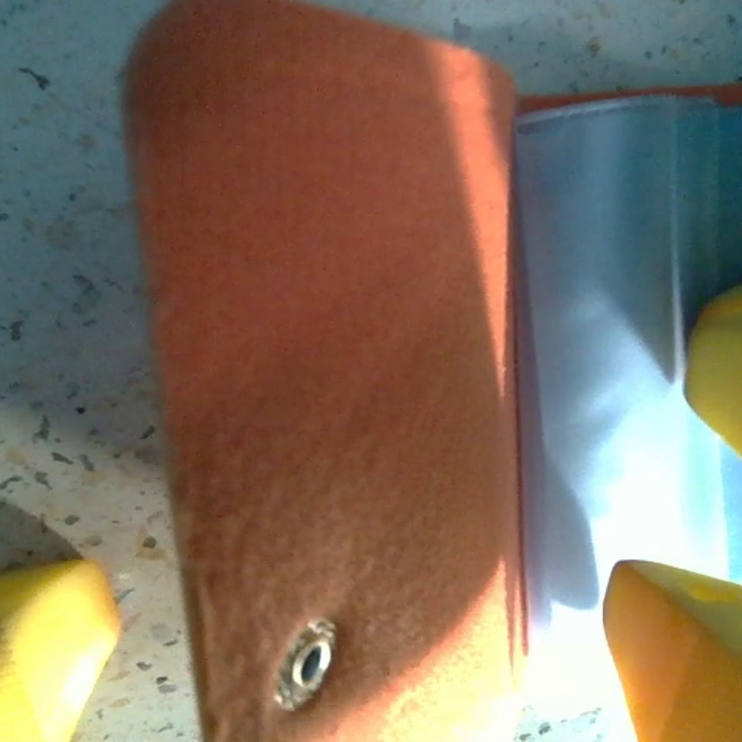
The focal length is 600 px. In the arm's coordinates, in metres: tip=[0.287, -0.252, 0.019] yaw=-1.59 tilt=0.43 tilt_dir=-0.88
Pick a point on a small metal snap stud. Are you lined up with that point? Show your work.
Small metal snap stud: at (303, 668)
Where the gripper would land: (348, 591)
Offset right in the image ≈ -0.008 m
Offset up in the image ≈ -0.011 m
Image right, in the arm's axes = (cos(yaw), sin(yaw)) = (cos(-1.59), sin(-1.59)) = (-0.019, -1.000)
Image up, in the arm's axes = (-sin(yaw), cos(yaw)) = (1.000, -0.019)
Move = offset right × image right + offset up × image up = -0.008 × (-0.019, -1.000) + (-0.011) × (1.000, -0.019) = (-0.011, 0.008) m
New position = tip + move = (0.287, -0.252) + (-0.011, 0.008) = (0.276, -0.244) m
Distance to move = √((-0.011)² + 0.008²) = 0.014 m
Lined up (within 0.02 m)? 0.014 < 0.02, so yes
